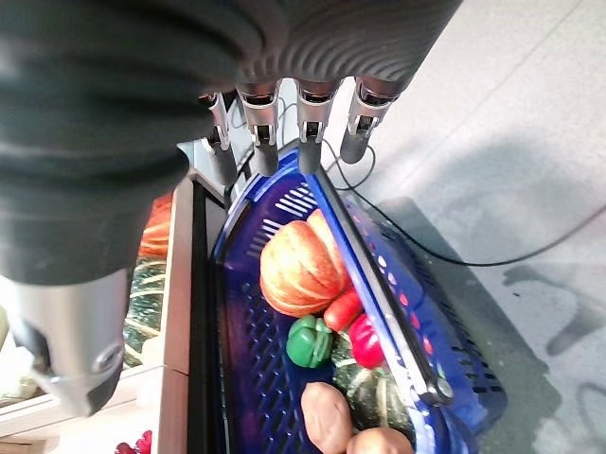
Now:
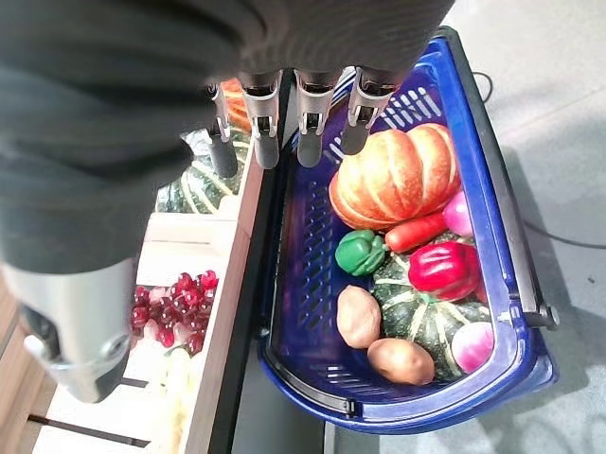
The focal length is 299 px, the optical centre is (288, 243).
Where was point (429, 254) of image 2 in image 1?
[361, 329]
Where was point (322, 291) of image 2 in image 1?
[283, 402]
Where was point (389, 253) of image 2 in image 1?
[335, 332]
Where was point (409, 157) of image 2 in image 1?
[312, 243]
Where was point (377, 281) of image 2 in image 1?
[336, 365]
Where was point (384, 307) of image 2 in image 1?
[349, 395]
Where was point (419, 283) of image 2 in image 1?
[365, 360]
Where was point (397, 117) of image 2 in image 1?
[298, 207]
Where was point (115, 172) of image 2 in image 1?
on the gripper
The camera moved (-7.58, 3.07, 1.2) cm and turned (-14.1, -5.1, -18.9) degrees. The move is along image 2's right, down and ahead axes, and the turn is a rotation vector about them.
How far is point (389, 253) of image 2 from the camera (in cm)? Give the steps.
Same point in image 1: (335, 332)
Lens distortion: small
With the camera's turn undone = (335, 332) rotated by (14.1, 5.1, 18.9) degrees = (341, 272)
Shift in x = 341 - 389 = -48 px
Pixels from centre = 341 - 288 = 53 px
Depth = (focal length * move right - pixels from centre * move ahead) / shift = (299 * (-7.58) - 53 * 1.2) / (-48) = (-2266.42 - 63.6) / (-48) = -2330.02 / (-48) = 48.5 cm
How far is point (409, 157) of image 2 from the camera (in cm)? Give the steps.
Same point in image 1: (312, 243)
Lens distortion: small
With the camera's turn undone = (312, 243) rotated by (14.1, 5.1, 18.9) degrees = (351, 182)
Shift in x = 351 - 409 = -58 px
Pixels from centre = 351 - 288 = 63 px
Depth = (focal length * move right - pixels from centre * move ahead) / shift = (299 * (-7.58) - 63 * 1.2) / (-58) = (-2266.42 - 75.6) / (-58) = -2342.02 / (-58) = 40.4 cm
